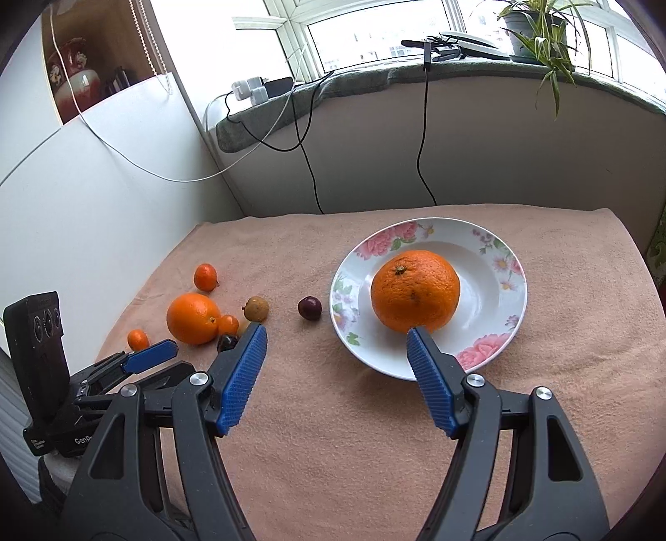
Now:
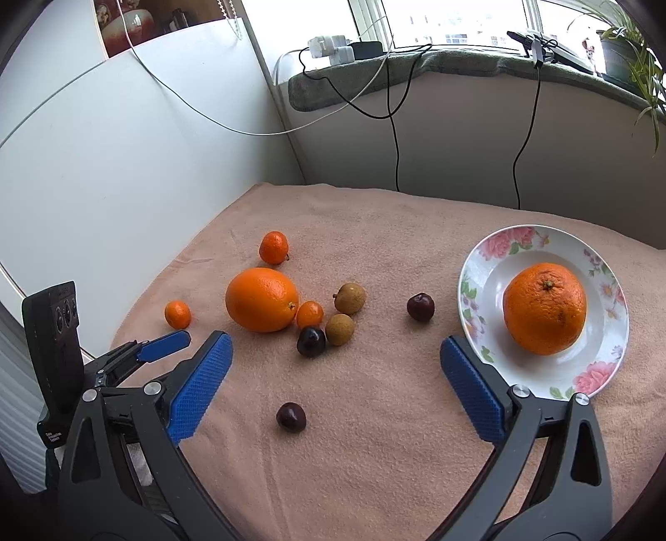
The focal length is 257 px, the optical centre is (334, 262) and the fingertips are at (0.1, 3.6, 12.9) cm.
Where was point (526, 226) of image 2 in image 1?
[407, 222]
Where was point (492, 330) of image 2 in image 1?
[367, 318]
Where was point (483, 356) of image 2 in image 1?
[349, 342]
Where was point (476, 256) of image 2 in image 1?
[353, 258]
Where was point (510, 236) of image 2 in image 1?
[391, 234]
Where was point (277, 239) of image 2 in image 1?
[206, 270]
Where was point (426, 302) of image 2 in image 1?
[312, 303]
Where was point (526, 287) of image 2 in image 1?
[381, 275]
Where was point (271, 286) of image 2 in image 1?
[194, 306]
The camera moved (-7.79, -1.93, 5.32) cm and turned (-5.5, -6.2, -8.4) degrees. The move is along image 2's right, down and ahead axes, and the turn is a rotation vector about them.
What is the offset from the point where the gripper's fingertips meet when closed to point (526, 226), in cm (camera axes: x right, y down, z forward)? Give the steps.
Same point in image 1: (407, 222)
Lens distortion: too large to triangulate
Depth by eye ≈ 20.7 cm
Right of the camera ≈ 19.6 cm
Down from the camera ≈ -3.7 cm
Offset = (right, down, depth) − fingertips = (19.6, -3.7, 20.7) − (0.1, 3.6, 12.9) = (19.5, -7.3, 7.8) cm
If I closed now, would that point be between the fingertips? no
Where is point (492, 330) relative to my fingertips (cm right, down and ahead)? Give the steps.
Same point in image 1: (367, 318)
Lens distortion: too large to triangulate
Depth by eye ≈ 17.0 cm
Right of the camera ≈ 12.5 cm
Down from the camera ≈ 5.4 cm
Offset = (right, down, depth) − fingertips = (12.5, 5.4, 17.0) − (0.1, 3.6, 12.9) = (12.4, 1.8, 4.1) cm
If I closed now, would that point be between the fingertips? no
